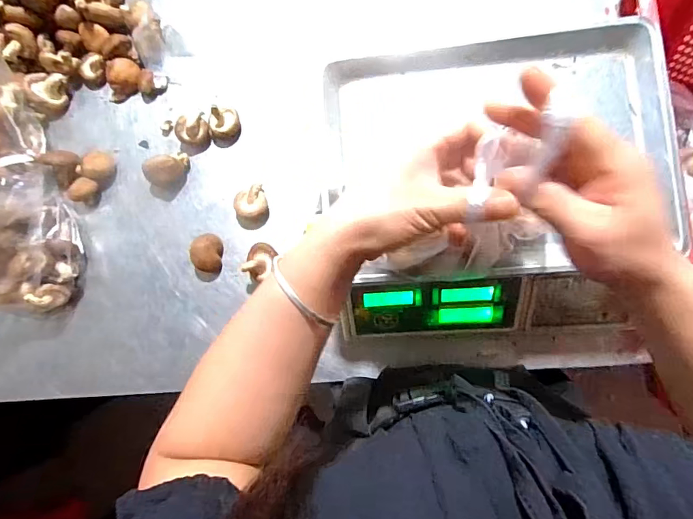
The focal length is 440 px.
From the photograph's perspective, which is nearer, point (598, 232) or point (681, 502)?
point (681, 502)

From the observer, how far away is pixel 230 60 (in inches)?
24.88

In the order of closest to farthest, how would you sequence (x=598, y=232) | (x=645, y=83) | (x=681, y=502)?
(x=681, y=502) < (x=598, y=232) < (x=645, y=83)

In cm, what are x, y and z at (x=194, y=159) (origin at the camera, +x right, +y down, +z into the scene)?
(-20.7, -13.7, 60.2)

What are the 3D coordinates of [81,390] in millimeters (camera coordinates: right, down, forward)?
(-368, 183, 610)

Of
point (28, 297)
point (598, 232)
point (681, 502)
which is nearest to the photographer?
point (681, 502)

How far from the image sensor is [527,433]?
0.694 ft

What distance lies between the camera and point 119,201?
618mm

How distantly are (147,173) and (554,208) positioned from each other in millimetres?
504

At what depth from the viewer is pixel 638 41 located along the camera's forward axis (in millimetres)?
433

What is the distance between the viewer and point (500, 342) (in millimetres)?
529

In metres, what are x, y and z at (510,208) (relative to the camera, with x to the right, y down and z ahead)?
(0.088, -0.027, 0.242)

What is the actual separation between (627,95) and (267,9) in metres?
0.48

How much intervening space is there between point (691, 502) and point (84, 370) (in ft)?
2.17

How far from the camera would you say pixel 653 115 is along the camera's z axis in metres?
0.43

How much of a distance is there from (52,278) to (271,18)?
465mm

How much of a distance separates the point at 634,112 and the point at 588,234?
0.877ft

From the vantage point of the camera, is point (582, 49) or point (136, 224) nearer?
point (582, 49)

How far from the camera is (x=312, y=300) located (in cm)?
29.1

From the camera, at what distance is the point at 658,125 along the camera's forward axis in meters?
0.43

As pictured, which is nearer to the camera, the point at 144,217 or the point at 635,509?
the point at 635,509

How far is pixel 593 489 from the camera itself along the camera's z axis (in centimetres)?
18.2

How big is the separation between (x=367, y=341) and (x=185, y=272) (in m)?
0.26
